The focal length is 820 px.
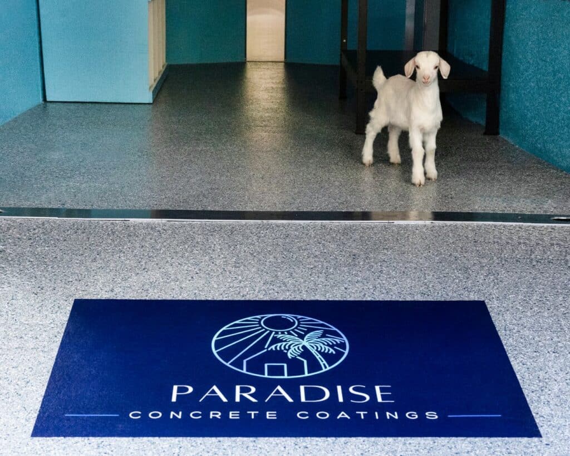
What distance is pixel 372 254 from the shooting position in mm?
3207

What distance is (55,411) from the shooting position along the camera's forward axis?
203 cm

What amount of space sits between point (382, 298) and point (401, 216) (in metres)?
0.99

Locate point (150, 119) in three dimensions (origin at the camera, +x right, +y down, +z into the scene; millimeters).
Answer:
(-975, -784, 5918)

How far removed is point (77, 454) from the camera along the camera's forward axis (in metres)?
1.85

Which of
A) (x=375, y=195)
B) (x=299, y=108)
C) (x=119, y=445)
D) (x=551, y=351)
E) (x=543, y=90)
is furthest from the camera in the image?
(x=299, y=108)

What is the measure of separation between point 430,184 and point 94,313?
2221 millimetres

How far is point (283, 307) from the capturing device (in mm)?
2666

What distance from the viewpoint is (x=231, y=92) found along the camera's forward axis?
7098 millimetres

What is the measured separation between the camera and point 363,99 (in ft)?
17.9

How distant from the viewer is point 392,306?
2684 mm

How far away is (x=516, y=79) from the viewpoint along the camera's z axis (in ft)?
17.3

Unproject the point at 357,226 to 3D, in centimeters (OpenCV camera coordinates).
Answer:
(31, 0, 355)

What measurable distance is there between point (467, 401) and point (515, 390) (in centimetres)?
16

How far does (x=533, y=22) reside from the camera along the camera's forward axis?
5004mm

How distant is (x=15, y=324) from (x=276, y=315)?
2.65ft

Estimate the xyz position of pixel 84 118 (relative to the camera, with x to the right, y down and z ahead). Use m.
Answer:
(-1.44, -0.79, 5.91)

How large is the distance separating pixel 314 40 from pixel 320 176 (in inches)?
193

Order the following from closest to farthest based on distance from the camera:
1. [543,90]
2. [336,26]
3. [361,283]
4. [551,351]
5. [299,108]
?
[551,351]
[361,283]
[543,90]
[299,108]
[336,26]

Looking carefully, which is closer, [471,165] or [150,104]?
[471,165]

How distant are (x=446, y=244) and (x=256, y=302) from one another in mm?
997

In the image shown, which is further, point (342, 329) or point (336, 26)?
point (336, 26)

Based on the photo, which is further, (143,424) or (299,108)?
(299,108)
